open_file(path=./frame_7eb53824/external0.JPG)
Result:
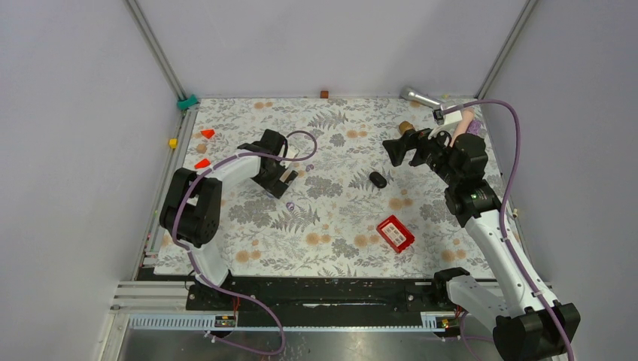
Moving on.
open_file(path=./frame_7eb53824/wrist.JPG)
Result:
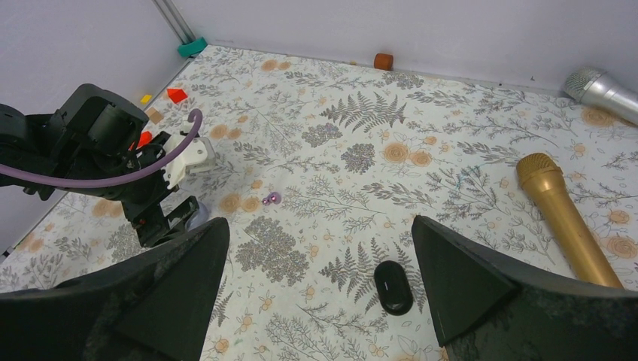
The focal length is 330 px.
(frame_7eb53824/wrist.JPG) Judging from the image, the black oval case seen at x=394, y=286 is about 66 millimeters long.
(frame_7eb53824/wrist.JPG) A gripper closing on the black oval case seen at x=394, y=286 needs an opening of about 40 millimeters.
